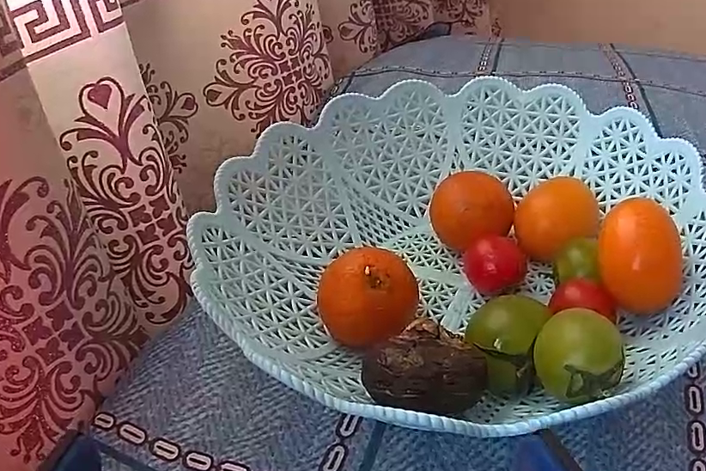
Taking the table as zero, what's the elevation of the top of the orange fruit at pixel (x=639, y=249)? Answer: 5.0 centimeters
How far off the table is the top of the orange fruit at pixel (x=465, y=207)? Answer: 3.4 centimeters
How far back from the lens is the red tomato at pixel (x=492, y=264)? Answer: 20.0 centimeters
